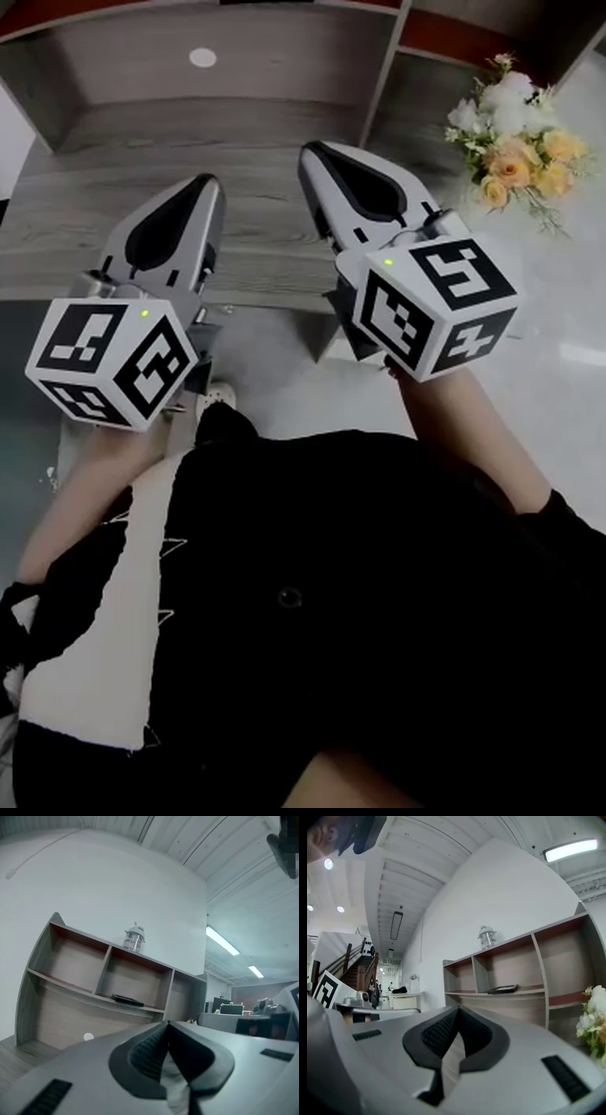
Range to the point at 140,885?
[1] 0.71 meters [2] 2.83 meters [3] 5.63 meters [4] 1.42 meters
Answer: 1
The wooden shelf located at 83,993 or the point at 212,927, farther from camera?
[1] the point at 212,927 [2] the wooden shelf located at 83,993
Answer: 1
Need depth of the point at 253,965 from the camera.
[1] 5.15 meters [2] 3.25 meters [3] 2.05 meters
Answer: 3
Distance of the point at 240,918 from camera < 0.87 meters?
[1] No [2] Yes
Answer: 1
